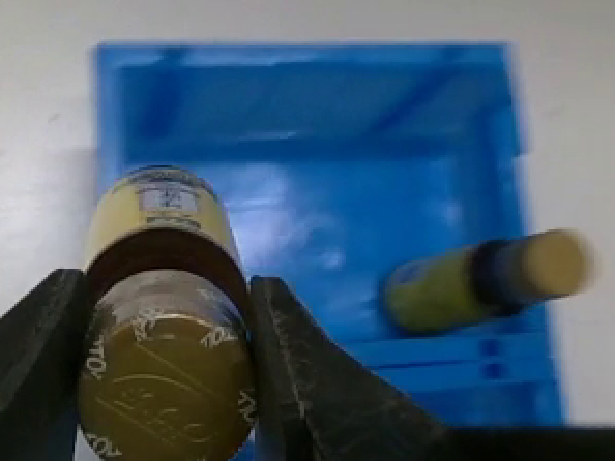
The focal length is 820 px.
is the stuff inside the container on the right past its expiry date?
can't tell from the photo

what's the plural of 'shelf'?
shelves

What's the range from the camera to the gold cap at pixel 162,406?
11.7 centimeters.

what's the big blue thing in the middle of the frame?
a blue plastic bin

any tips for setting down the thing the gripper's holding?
Lower it gently and don't open the jaws until it's resting stably.

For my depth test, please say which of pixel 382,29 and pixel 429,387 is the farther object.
Pixel 382,29.

